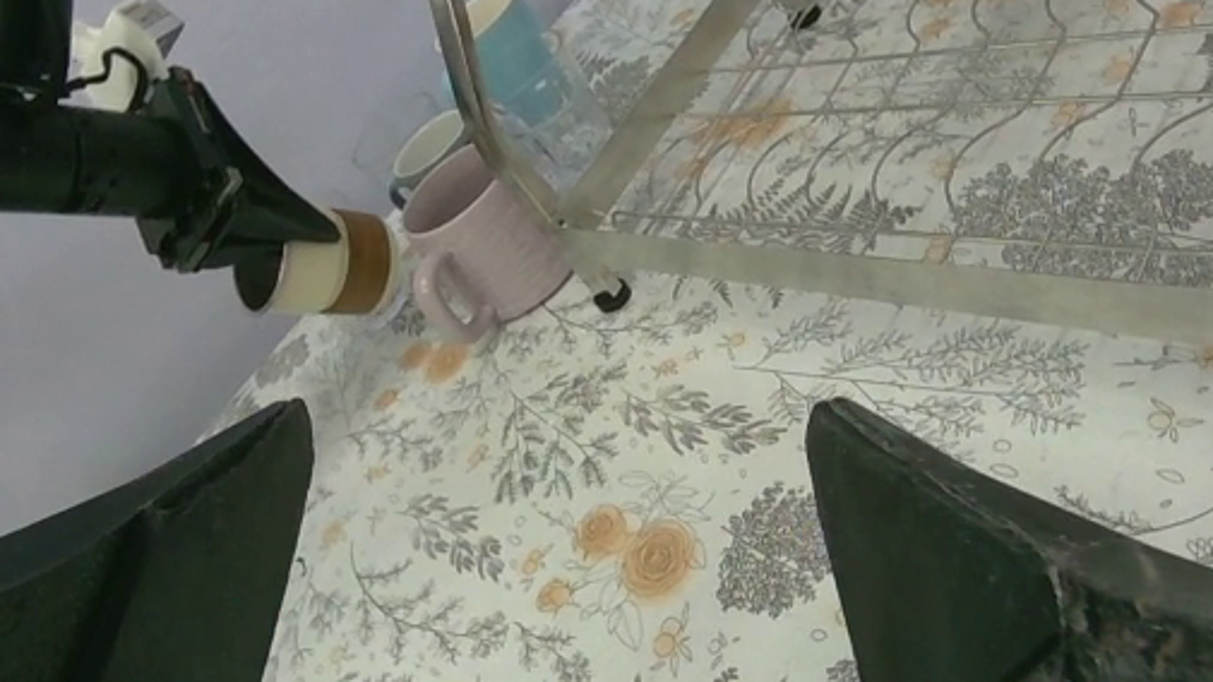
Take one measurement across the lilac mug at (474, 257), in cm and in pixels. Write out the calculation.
True size ≈ 11.6 cm
Edge pixels: (414, 190), (522, 312)
Size in pixels = √((522 − 414)² + (312 − 190)²) = 163 px
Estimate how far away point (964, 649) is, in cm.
9.1
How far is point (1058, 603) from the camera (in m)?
0.074
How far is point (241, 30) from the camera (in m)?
0.817
